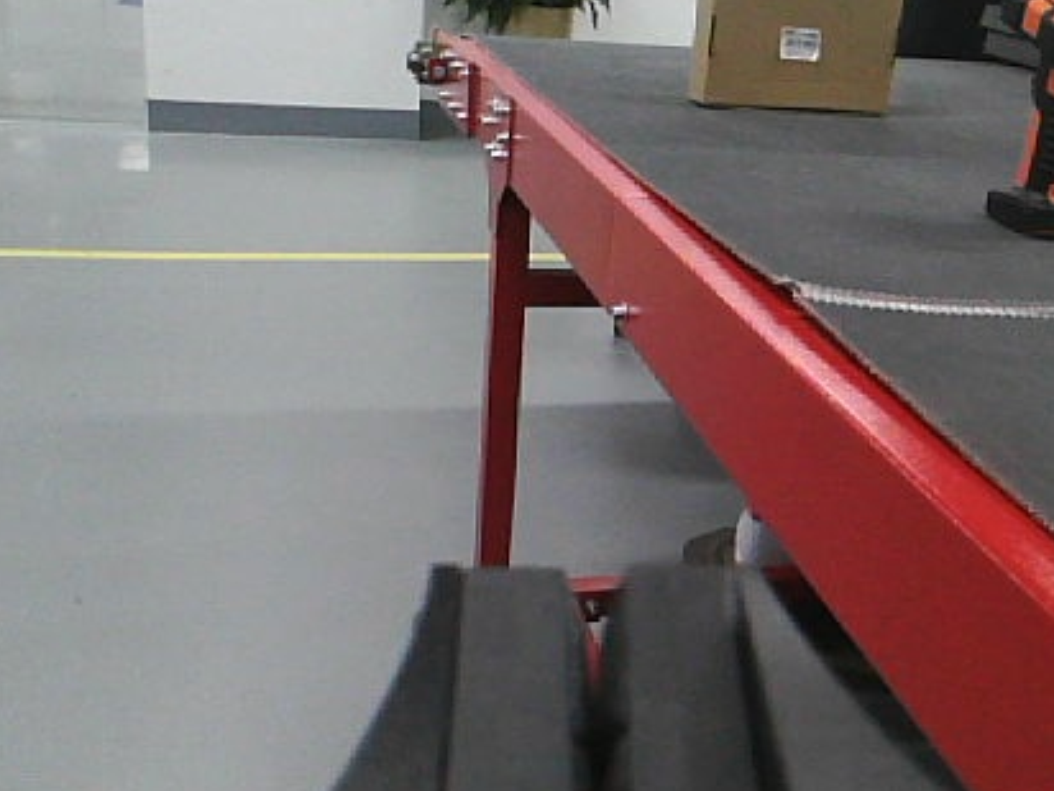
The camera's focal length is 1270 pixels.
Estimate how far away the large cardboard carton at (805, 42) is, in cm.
111.1
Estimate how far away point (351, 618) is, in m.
1.730
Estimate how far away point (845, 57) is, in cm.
110.1
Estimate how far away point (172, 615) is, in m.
1.702
